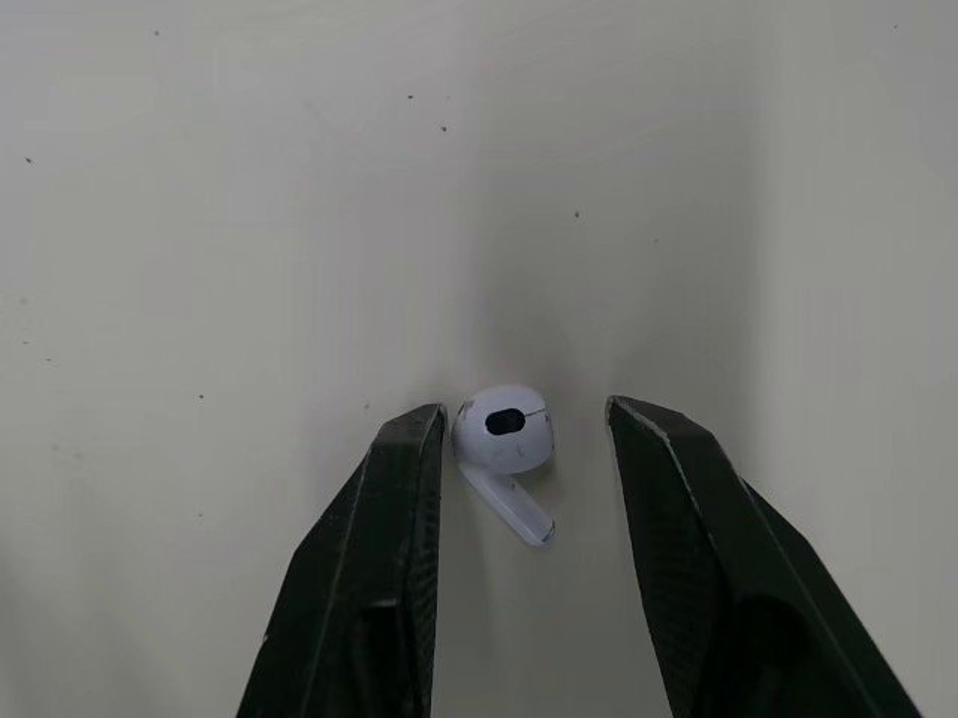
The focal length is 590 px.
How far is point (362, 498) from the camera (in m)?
0.07
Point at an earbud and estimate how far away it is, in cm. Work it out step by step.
Location: (503, 425)
Endpoints: (501, 386), (504, 518)
Apparent size = √((504 - 501)² + (518 - 386)²) = 132 px
Actual size ≈ 2.3 cm
Distance = focal length × actual size / apparent size = 590 × 2.3 / 132 = 10.3 cm
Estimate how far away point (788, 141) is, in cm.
10.1
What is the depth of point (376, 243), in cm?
9.7
